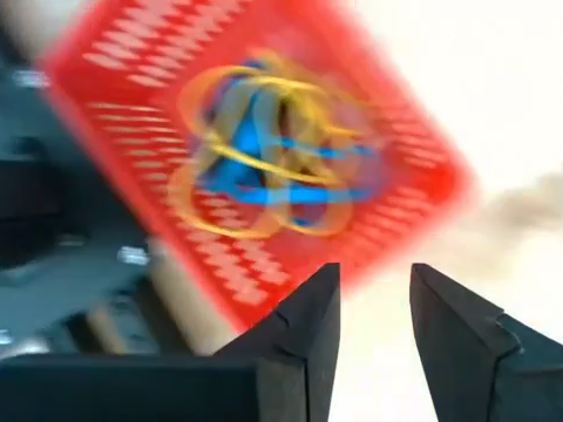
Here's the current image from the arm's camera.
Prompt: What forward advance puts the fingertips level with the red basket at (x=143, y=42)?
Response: 99 millimetres

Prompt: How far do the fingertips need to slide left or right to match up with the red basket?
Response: left 103 millimetres

